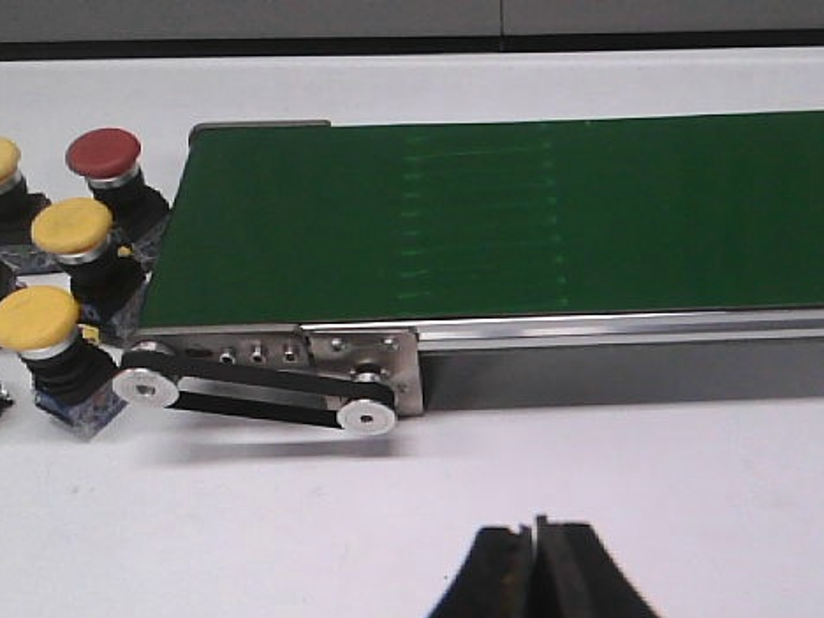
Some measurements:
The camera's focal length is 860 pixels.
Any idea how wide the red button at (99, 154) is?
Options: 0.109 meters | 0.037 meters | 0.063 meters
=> 0.037 meters
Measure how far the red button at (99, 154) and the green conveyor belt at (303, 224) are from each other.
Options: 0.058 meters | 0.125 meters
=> 0.125 meters
